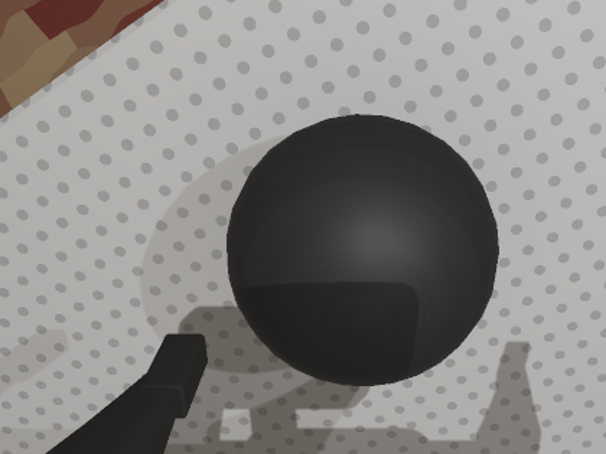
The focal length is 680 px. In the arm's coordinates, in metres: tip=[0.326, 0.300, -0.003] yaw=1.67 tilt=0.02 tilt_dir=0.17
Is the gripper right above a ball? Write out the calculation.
Ball: pixel (362, 250)
Going straight down, the gripper lands at: (423, 309)
Error right in the picture ≈ -0.013 m
Error up in the picture ≈ 0.013 m
Picture right, in the arm's axes = (cos(yaw), sin(yaw)) = (cos(1.67), sin(1.67)) = (-0.099, 0.995)
Picture up, in the arm's axes = (-sin(yaw), cos(yaw)) = (-0.995, -0.099)
Move = error right × picture right + error up × picture up = -0.013 × (-0.099, 0.995) + 0.013 × (-0.995, -0.099) = (-0.012, -0.014) m
Goal = tip + move = (0.326, 0.300) + (-0.012, -0.014) = (0.314, 0.286) m
Distance to move = √((-0.012)² + (-0.014)²) = 0.018 m
Lined up (within 0.02 m)? 0.018 < 0.02, so yes
